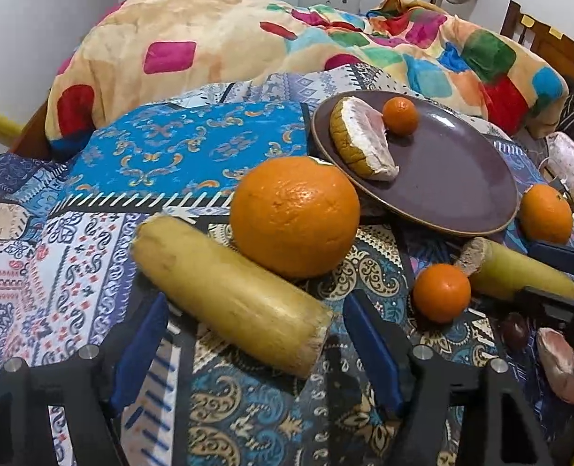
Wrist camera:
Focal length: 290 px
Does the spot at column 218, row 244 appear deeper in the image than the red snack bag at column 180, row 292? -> Not visible.
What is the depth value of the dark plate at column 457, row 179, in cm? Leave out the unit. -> 21.8
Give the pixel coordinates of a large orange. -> column 295, row 217
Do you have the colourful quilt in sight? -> Yep.
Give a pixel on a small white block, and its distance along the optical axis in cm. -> Not in view.
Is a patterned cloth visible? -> Yep.
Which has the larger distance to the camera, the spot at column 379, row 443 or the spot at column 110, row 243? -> spot at column 110, row 243
